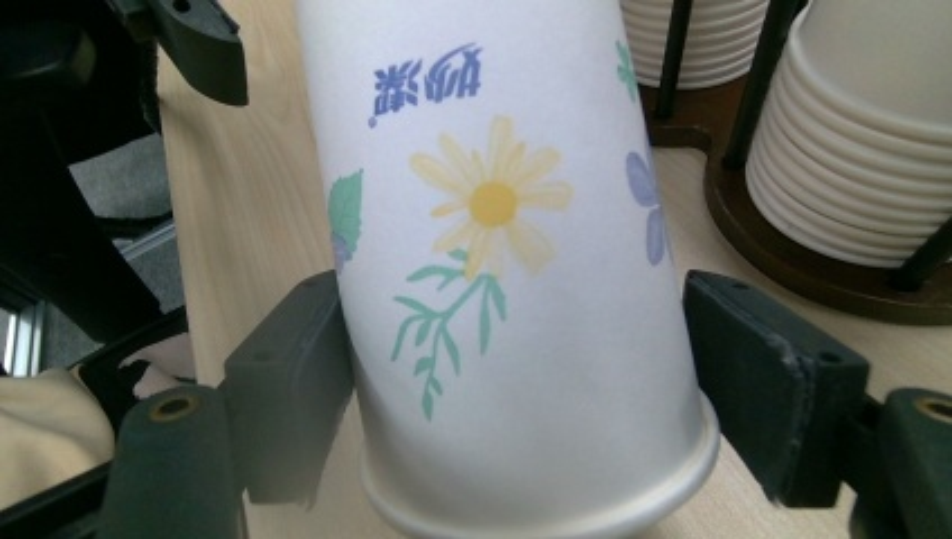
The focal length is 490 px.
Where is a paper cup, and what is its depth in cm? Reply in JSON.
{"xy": [539, 423], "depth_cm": 5.5}
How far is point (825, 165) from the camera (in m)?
0.133
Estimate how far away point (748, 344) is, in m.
0.067
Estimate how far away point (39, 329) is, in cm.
102.9
